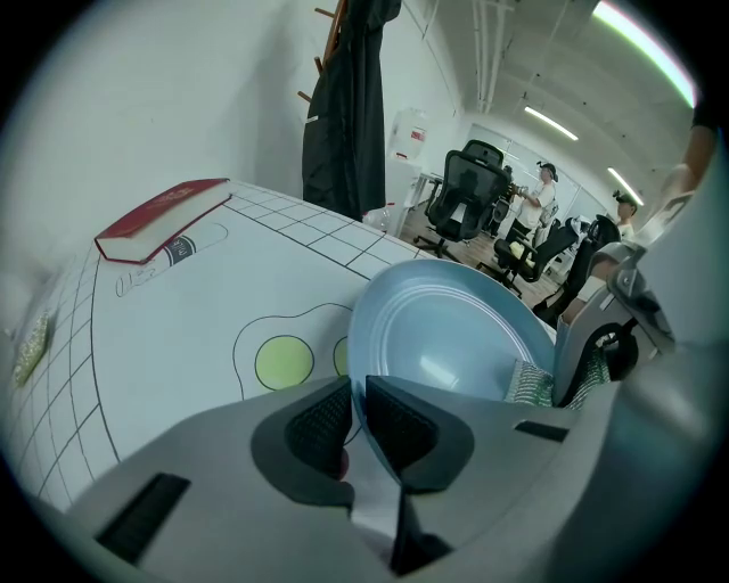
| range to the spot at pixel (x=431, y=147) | 200.1 centimeters |
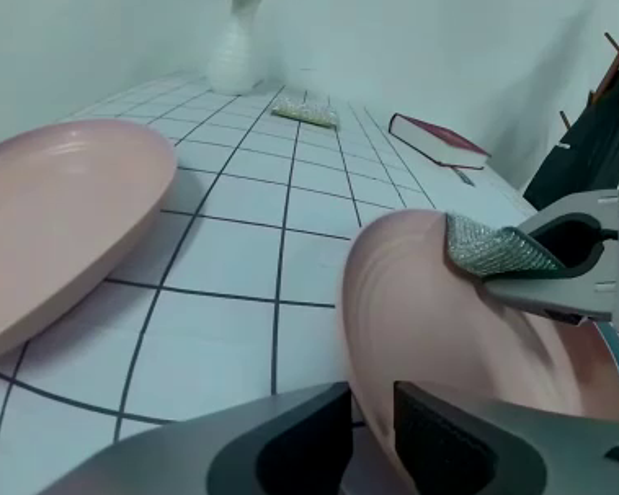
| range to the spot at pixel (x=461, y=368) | 12.3 centimeters |
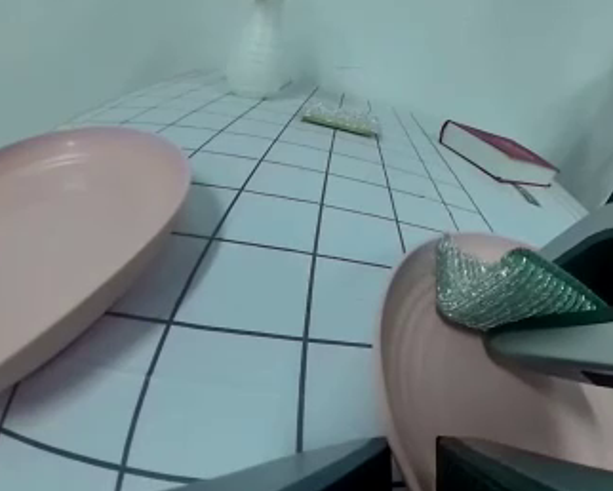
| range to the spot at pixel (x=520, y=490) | 4.2 centimeters |
